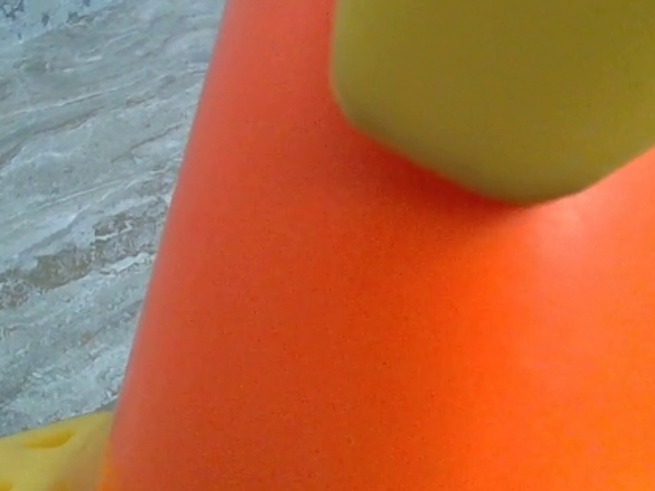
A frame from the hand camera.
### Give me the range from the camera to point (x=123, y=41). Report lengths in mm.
532 millimetres.

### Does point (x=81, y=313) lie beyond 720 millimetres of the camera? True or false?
False.

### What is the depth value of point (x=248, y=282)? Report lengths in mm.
51 millimetres.

